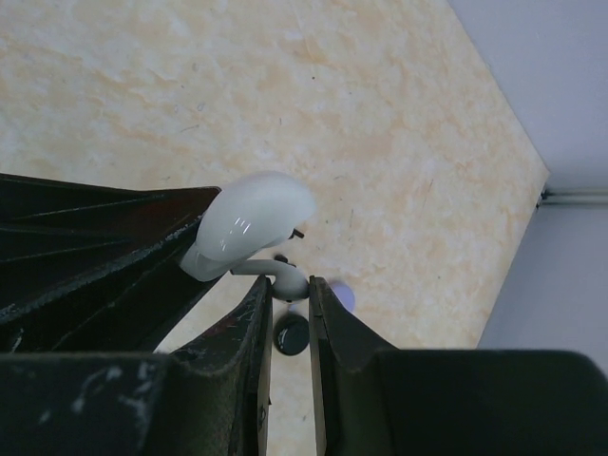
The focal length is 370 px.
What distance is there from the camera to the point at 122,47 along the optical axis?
33.3 centimetres

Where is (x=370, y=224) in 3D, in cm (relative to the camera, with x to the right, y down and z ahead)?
(9.1, -0.9, 50.4)

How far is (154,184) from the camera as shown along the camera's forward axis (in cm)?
35.5

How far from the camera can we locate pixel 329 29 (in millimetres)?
449

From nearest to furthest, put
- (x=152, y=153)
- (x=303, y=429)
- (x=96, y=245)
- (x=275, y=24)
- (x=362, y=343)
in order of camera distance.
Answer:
(x=362, y=343) < (x=96, y=245) < (x=152, y=153) < (x=275, y=24) < (x=303, y=429)

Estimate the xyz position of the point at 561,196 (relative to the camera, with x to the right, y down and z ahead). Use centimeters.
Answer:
(53.9, -7.3, 77.0)

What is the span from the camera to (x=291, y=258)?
442 millimetres

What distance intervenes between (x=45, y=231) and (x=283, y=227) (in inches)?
2.68

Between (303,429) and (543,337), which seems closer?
(303,429)

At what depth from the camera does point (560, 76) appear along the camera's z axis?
22.55 inches

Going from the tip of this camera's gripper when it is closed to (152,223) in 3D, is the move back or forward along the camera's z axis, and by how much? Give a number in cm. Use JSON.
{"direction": "back", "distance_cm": 3.4}

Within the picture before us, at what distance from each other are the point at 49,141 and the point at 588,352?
78.2cm

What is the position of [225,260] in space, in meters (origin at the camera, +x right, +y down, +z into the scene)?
(-0.025, 0.010, 0.121)

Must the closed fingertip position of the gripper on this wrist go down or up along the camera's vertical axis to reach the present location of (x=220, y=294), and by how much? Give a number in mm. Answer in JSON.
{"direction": "down", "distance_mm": 48}

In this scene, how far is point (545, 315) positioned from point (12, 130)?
80.8 centimetres

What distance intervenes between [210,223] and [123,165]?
270 mm

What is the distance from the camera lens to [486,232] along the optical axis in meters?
0.650

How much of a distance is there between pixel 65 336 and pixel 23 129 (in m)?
0.288

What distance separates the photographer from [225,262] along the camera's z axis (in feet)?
0.403

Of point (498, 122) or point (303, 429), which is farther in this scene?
point (498, 122)

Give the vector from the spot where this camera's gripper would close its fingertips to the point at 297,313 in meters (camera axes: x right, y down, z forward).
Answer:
(-0.003, 0.078, 0.291)

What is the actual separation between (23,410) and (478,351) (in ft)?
0.131

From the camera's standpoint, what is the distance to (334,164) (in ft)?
1.530

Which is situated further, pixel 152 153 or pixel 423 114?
pixel 423 114

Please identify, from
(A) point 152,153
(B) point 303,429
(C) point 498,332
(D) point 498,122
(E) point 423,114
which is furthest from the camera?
(C) point 498,332

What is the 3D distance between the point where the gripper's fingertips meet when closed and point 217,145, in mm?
274

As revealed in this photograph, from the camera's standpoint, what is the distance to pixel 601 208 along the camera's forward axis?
2.337ft
